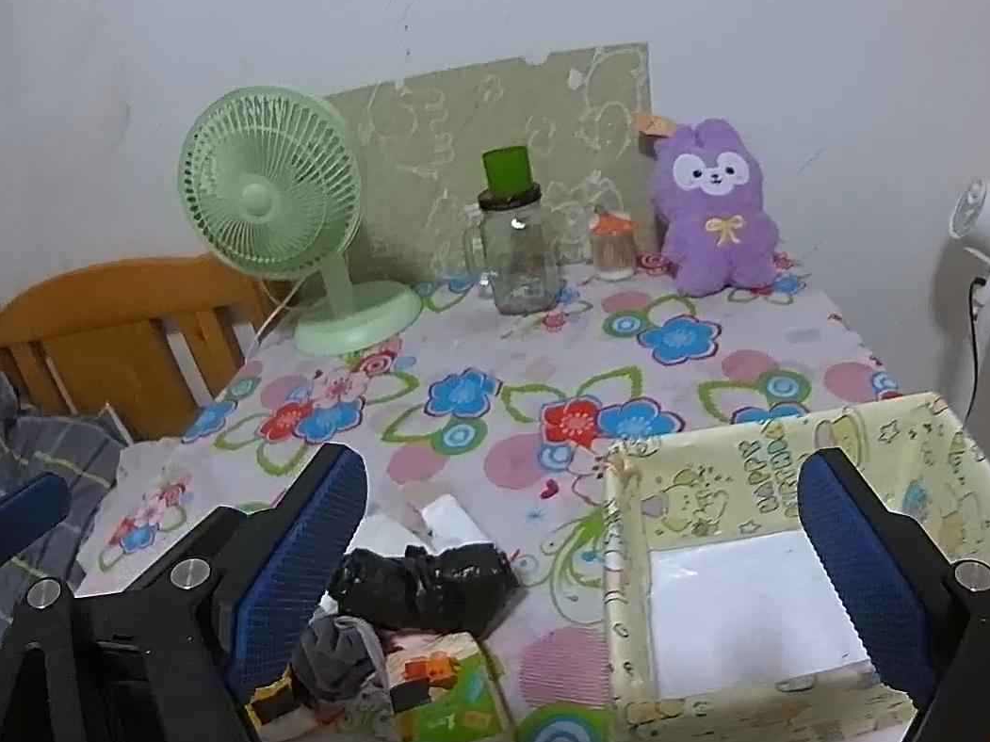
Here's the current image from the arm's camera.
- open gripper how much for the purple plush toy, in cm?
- 11.9 centimetres
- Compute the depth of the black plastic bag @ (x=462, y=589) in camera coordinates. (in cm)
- 27.8 centimetres
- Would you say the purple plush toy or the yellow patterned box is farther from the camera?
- The purple plush toy
